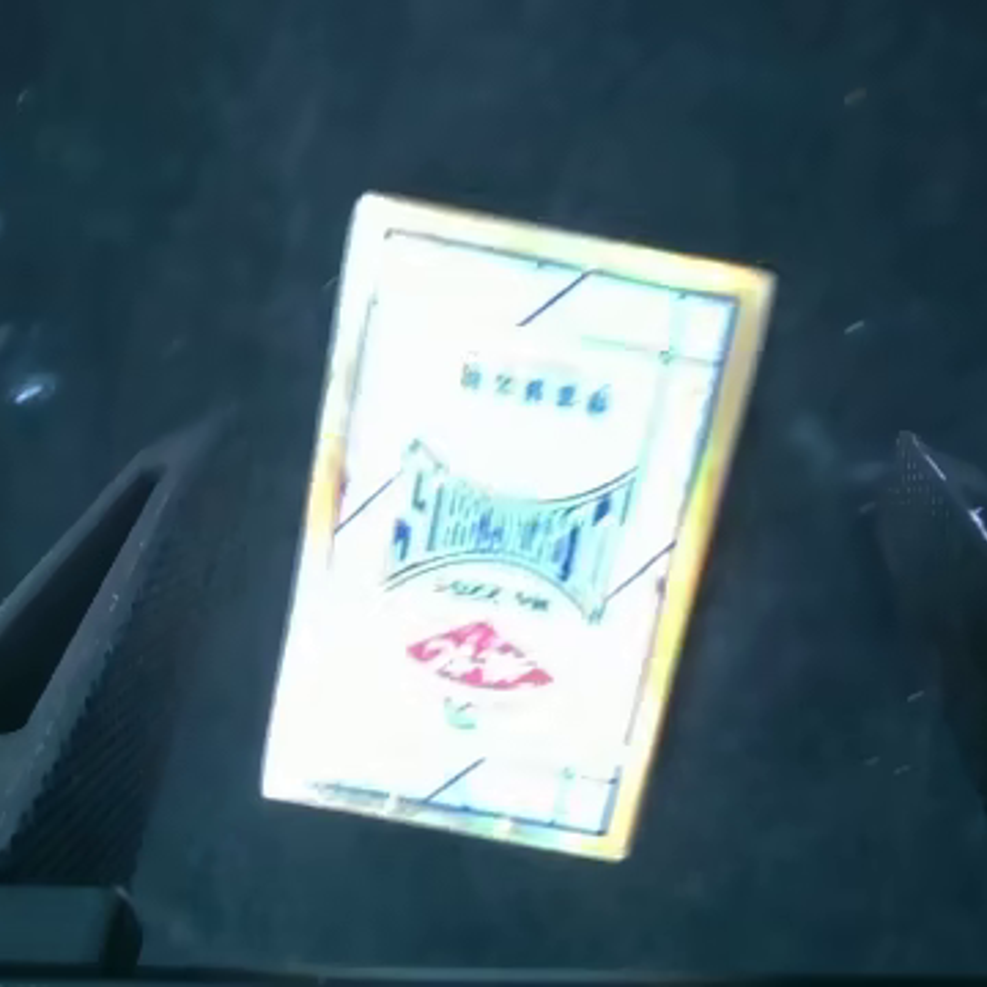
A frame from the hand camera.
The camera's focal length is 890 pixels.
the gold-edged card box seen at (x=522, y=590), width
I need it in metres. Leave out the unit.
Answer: 0.059
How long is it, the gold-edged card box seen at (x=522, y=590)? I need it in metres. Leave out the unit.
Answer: 0.093
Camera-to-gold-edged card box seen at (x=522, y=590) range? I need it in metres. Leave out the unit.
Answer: 0.133
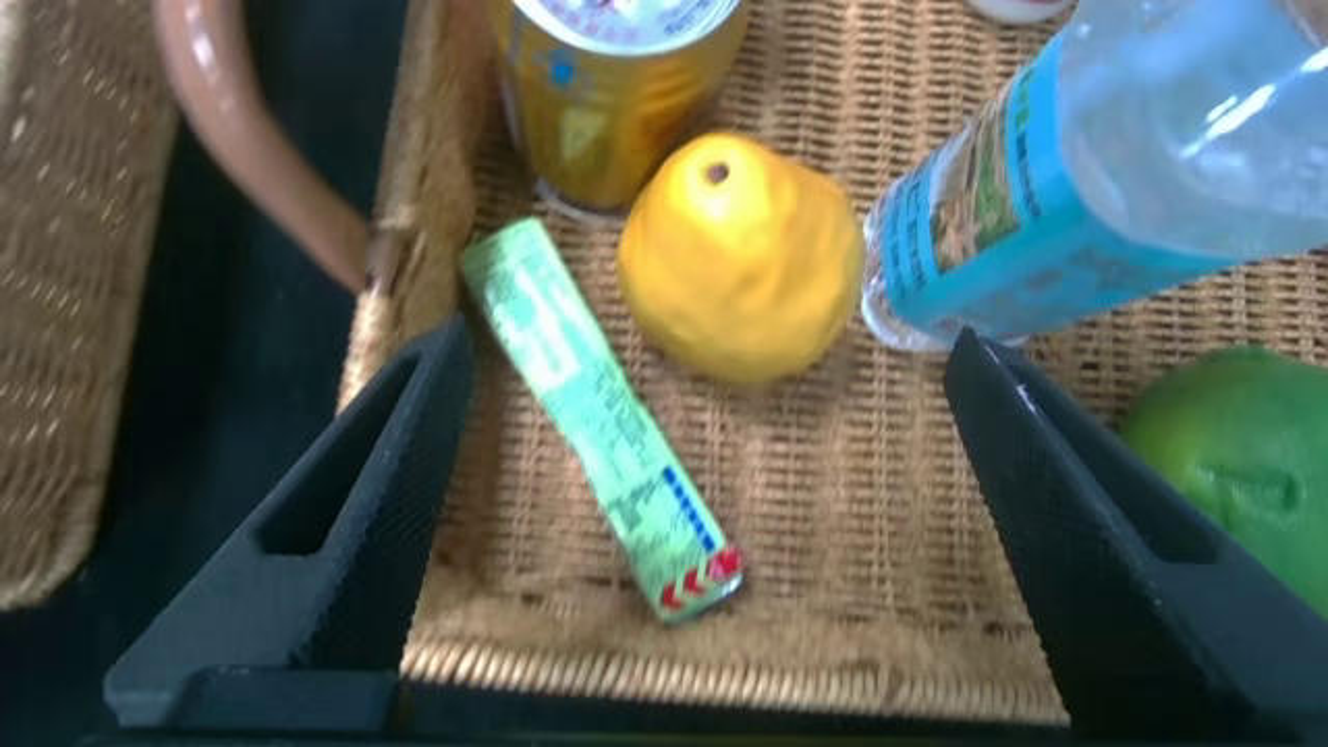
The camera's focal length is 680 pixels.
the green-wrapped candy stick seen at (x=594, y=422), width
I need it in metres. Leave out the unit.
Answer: 0.024
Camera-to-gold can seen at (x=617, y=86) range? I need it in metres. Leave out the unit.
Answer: 0.156
